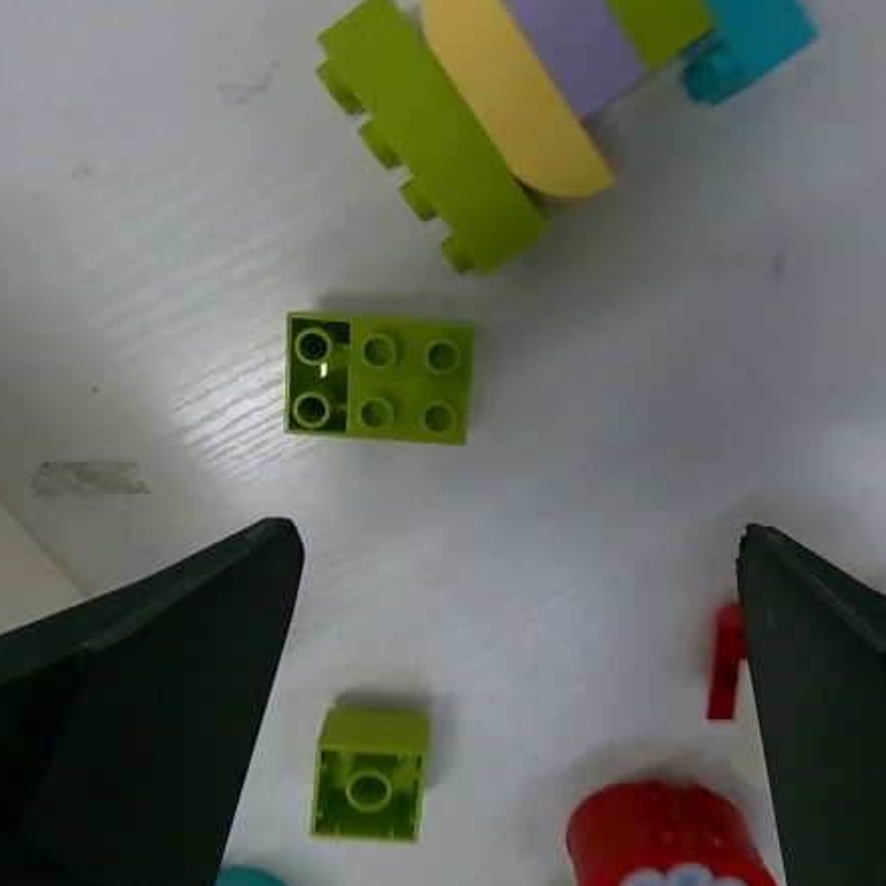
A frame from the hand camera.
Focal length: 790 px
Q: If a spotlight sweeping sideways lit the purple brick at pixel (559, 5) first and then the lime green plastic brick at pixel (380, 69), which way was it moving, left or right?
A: left
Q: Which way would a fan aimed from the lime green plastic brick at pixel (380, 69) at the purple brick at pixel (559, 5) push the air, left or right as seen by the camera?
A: right
